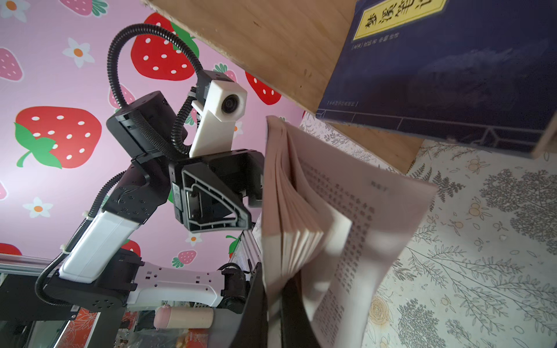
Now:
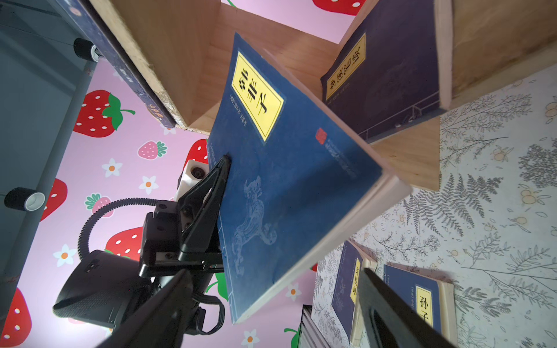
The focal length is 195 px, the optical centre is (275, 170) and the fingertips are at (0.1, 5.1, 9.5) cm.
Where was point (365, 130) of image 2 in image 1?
[398, 117]
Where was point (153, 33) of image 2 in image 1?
out of view
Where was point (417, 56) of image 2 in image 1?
[534, 57]
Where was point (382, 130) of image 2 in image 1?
[424, 131]
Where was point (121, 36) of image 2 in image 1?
out of view
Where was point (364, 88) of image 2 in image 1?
[421, 56]
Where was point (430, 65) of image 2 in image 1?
[548, 87]
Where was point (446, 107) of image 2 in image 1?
[534, 155]
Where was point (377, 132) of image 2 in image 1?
[416, 130]
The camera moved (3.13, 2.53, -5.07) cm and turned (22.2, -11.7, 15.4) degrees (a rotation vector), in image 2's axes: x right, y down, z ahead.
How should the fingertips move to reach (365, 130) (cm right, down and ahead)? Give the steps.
Same point in image 1: (398, 117)
Lens distortion: small
Without the rotation = (398, 117) rotated by (-22.2, 11.7, -15.4) degrees = (440, 152)
Disparity in x = 440 - 365 = 75 px
Pixels from centre = 440 - 275 = 165 px
Depth = (focal length × move right - pixels from centre × move ahead) / disparity = (195 × 3.13 - 165 × (-5.07)) / 75 = (610.35 - (-836.55)) / 75 = 1446.9 / 75 = 19.3 cm
Right of the camera ≈ 8.9 cm
Down from the camera ≈ -3.7 cm
From the fingertips = (right, down, depth) - fingertips = (8.9, -3.7, 19.3) - (0.1, 5.1, 9.5) = (8.8, -8.8, 9.8) cm
Is that point where the fingertips would close? no
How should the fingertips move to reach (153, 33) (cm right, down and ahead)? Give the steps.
Same point in image 1: out of view, so can't triangulate
Estimated depth ≈ 14.7 cm
Right of the camera ≈ -9.2 cm
Down from the camera ≈ -9.7 cm
From the fingertips = (right, down, depth) - fingertips = (-9.2, -9.7, 14.7) - (0.1, 5.1, 9.5) = (-9.3, -14.8, 5.2) cm
Is that point where the fingertips would close? no
